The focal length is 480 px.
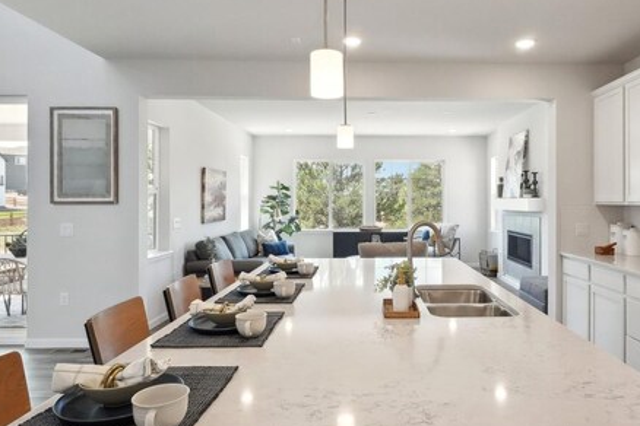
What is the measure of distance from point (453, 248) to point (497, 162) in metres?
1.84

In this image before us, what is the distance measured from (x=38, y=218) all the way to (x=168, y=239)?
1424mm

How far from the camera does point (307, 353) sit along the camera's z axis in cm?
149

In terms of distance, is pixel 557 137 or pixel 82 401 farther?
pixel 557 137

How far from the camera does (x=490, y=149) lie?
30.2 feet

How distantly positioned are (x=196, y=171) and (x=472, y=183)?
5.58 meters

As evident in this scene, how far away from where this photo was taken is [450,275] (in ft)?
9.45

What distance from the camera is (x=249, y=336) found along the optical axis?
1646 mm

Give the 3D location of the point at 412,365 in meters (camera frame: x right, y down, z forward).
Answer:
(0.26, 0.43, 1.34)

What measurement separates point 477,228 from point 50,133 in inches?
300

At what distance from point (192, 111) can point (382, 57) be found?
10.4ft

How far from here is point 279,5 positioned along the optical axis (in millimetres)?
3033

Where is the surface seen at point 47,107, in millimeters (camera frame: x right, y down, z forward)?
(-2372, -941, 4530)

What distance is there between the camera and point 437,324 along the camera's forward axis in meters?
1.78

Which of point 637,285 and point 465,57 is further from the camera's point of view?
point 465,57

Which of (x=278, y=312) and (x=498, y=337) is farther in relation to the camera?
(x=278, y=312)

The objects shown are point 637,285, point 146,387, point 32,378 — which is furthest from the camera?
point 32,378

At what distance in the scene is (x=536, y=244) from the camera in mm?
6441

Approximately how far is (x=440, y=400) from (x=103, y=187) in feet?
13.3

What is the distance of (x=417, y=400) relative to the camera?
1.10m

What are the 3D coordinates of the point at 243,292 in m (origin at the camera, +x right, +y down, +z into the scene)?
(-0.36, 0.39, 2.44)

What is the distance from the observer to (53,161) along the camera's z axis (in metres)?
4.52

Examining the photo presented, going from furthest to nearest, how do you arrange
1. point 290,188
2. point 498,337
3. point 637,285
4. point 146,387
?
point 290,188 → point 637,285 → point 498,337 → point 146,387
